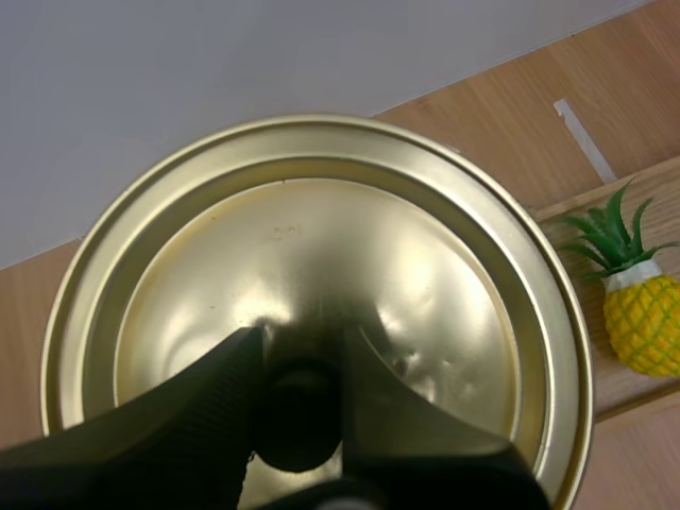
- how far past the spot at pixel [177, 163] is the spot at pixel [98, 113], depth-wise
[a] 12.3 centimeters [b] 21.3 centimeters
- a
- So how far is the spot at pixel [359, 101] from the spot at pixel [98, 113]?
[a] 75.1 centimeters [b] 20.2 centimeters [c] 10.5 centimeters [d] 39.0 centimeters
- b
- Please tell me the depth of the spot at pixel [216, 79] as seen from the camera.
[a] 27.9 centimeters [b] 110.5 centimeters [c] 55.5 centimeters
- a
